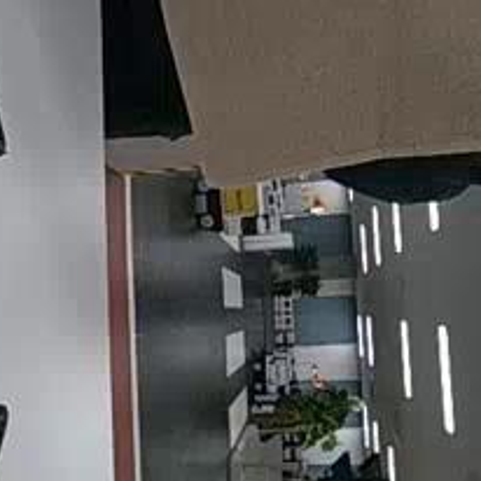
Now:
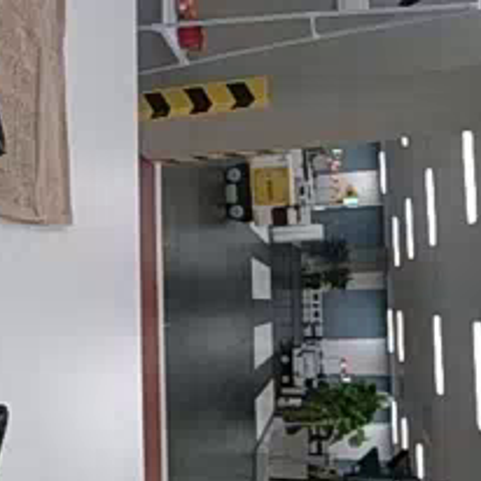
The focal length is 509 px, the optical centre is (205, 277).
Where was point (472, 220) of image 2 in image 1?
[435, 228]
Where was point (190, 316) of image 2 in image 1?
[162, 326]
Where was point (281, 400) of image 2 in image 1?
[254, 407]
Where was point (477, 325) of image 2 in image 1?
[442, 330]
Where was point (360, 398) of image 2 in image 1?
[332, 403]
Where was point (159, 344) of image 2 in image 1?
[131, 355]
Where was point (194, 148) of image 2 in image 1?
[163, 160]
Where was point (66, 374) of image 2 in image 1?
[38, 389]
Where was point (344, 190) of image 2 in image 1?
[312, 199]
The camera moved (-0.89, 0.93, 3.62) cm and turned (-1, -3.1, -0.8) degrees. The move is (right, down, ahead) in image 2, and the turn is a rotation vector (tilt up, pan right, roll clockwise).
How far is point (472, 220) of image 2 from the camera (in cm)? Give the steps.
Match in image 1: (435, 228)
Lens distortion: small
Corrected for the turn = (435, 228) rotated by (1, 3.1, 0.8) degrees = (470, 221)
Disparity in x = 470 − 472 = -2 px, too small to triangulate
Estimated depth ≈ 595.0 cm
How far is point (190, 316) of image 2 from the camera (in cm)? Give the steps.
Match in image 1: (162, 326)
Lens distortion: small
Corrected for the turn = (162, 326) rotated by (1, 3.1, 0.8) degrees = (189, 316)
Disparity in x = 189 − 190 = -1 px, too small to triangulate
Estimated depth ≈ 383.8 cm
